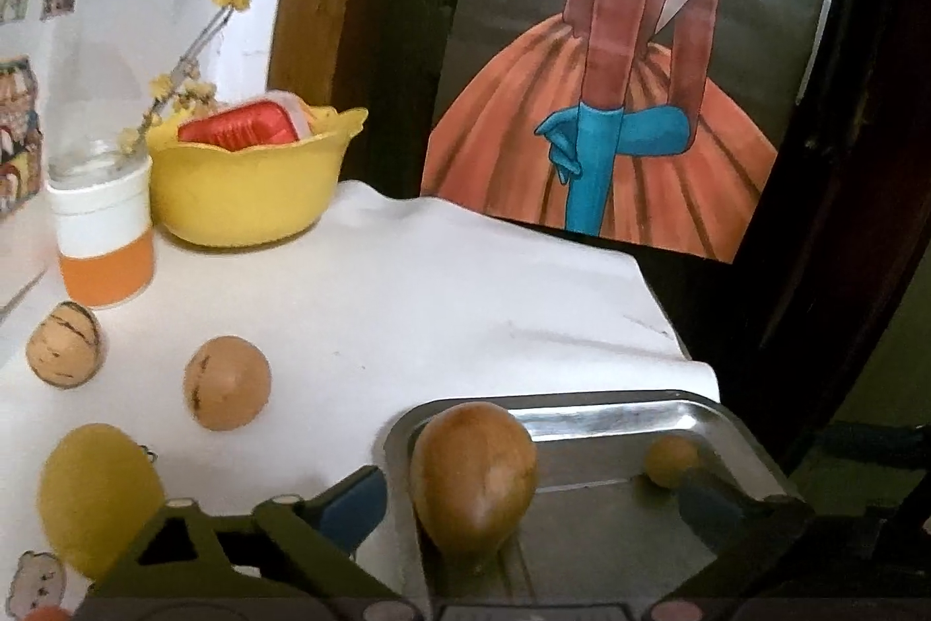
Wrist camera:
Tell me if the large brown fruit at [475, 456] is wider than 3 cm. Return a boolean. true
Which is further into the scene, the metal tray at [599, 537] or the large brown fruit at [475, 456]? metal tray
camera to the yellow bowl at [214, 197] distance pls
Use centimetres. 28.7
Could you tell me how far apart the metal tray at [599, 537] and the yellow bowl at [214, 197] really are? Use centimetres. 33.4
